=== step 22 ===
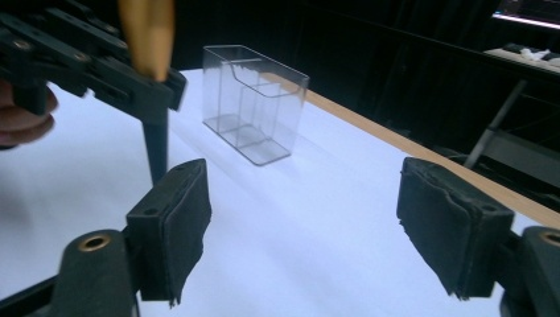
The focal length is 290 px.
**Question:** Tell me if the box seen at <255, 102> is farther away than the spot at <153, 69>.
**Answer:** yes

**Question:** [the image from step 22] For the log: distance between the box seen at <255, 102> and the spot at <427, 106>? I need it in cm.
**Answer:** 188.4 centimeters

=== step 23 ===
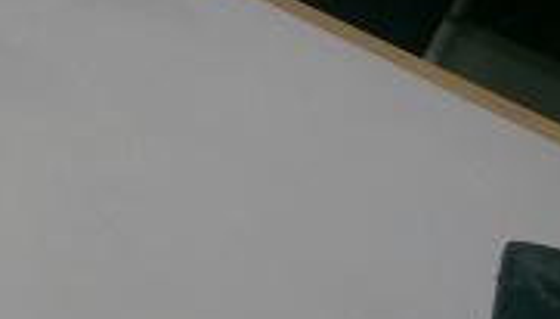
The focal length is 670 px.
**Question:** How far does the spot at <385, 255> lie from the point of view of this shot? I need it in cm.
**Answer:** 26.9 centimeters

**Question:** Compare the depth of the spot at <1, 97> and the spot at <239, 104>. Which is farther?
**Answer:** the spot at <239, 104>

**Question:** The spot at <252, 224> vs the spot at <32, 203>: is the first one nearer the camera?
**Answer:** no

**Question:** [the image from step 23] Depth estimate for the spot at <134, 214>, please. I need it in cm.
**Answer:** 23.5 centimeters

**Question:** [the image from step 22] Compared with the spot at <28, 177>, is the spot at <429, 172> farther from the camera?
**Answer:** no

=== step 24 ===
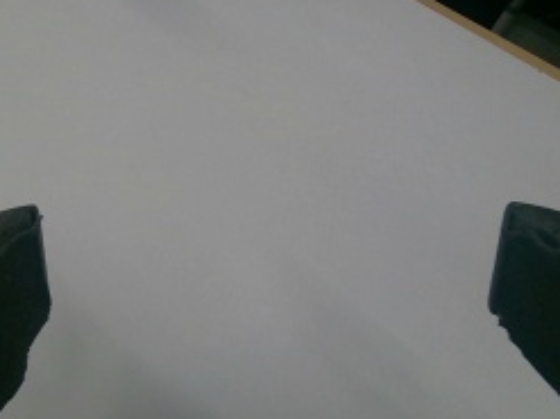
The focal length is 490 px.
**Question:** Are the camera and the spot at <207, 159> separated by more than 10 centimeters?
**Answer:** yes

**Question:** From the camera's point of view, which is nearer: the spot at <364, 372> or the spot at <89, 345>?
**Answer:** the spot at <89, 345>

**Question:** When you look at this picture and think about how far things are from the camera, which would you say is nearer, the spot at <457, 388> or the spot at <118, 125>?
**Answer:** the spot at <457, 388>

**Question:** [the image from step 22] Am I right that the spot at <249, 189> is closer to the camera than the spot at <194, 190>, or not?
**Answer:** no

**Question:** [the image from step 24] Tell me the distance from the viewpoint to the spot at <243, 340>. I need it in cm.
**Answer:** 14.8 centimeters

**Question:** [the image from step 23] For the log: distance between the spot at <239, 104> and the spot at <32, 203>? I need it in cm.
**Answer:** 13.8 centimeters

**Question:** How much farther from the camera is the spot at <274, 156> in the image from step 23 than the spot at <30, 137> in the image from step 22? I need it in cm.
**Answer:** 10.2 centimeters

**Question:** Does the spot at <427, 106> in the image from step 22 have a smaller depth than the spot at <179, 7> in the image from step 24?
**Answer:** no

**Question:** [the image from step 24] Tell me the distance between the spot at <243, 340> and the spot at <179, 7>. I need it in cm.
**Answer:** 21.1 centimeters

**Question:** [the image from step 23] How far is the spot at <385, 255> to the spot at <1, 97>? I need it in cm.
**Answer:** 16.8 centimeters

